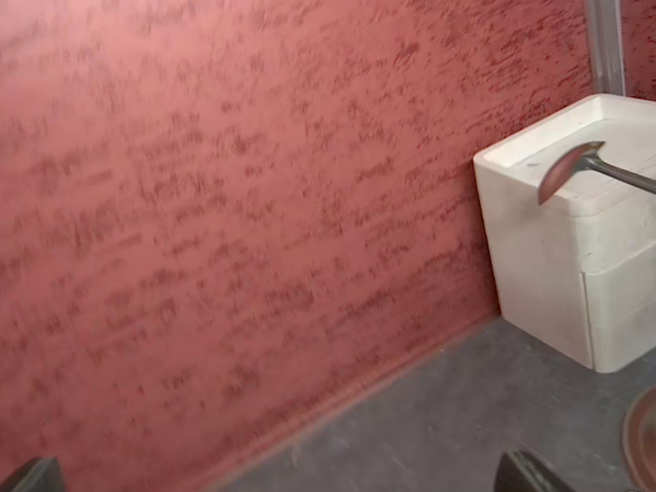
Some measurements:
Question: Going by depth from the camera, is the surface at x=183, y=61 the nearer one relative to the surface at x=328, y=280?
Answer: Yes

Question: How far from the surface at x=420, y=88 is the surface at x=328, y=280? Reply in plain English.
Answer: Estimated: 31.2 cm.

Question: I want the one farther from the camera, the surface at x=34, y=151 or the surface at x=296, y=0. Reply in plain English.
Answer: The surface at x=296, y=0 is further.

Question: How far do you reckon the surface at x=296, y=0 is from the surface at x=34, y=151? Reply in plain English.
Answer: It comes to 37.6 cm.

Question: camera to the surface at x=18, y=99 distance pls
Reply in plain English.
Answer: It's roughly 47.5 cm from the lens.

Question: Find the depth of the surface at x=436, y=395. Reply in plain English.
Answer: Somewhere near 72.8 cm.

Question: Please compute the straight-line distance between the surface at x=436, y=395 and the surface at x=183, y=61. Reply in plain English.
Answer: Around 58.1 cm, point to point.

Question: How far into the scene is the surface at x=420, y=88, counting from the camera? Reply in plain English.
Answer: Looks like 70.1 cm.

